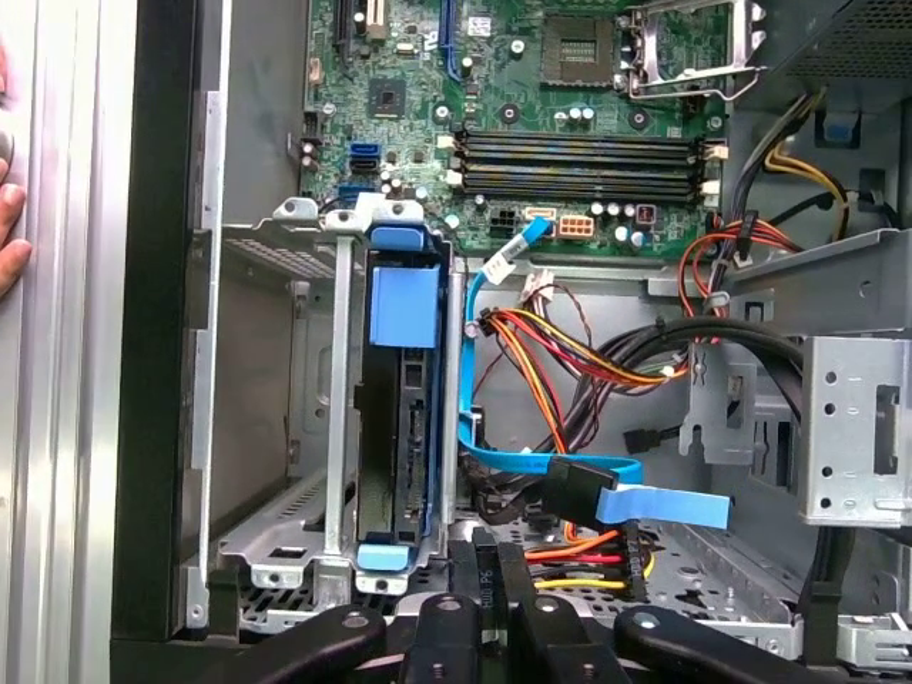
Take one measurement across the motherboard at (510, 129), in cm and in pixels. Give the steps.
Real size ≈ 24.2 cm
Edge pixels: (304, 129), (723, 129)
Apparent size = 723 - 304 = 419 px
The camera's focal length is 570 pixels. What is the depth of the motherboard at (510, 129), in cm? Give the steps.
Depth = focal length * real size / apparent size = 570 * 24.2 / 419 = 32.9 cm
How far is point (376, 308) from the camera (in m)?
0.185
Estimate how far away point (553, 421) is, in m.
0.278
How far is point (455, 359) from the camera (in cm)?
19.8
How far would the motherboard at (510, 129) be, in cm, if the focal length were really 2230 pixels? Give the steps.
Depth = focal length * real size / apparent size = 2230 * 24.2 / 419 = 128.8 cm
